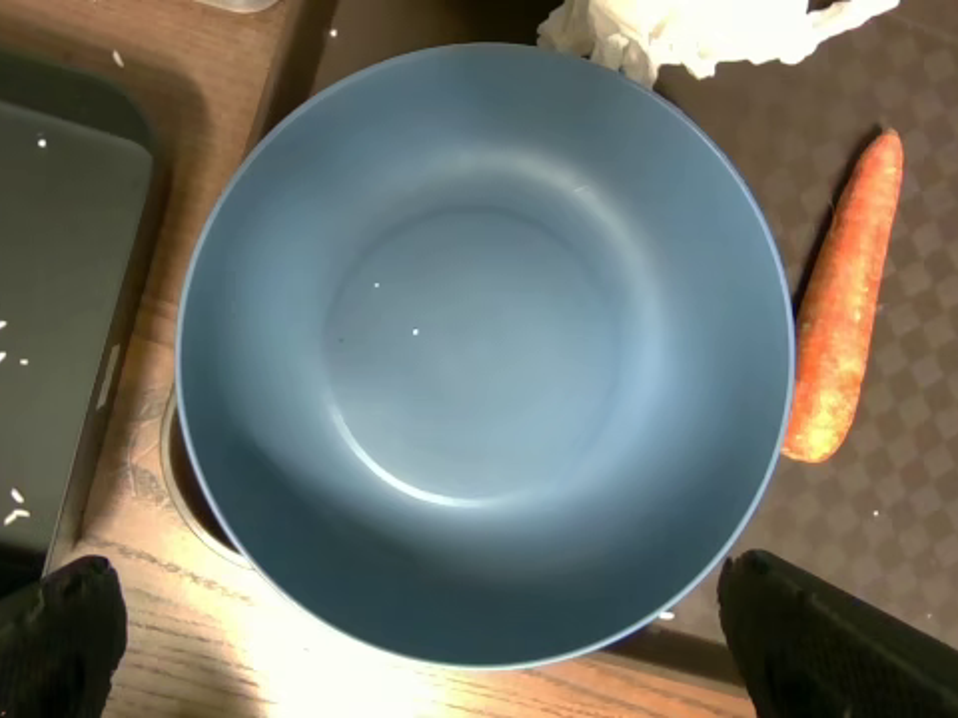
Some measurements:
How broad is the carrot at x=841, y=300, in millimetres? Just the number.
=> 25
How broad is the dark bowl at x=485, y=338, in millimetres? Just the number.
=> 197
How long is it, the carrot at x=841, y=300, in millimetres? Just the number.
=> 128
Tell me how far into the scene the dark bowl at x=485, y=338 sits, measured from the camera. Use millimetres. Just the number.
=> 252
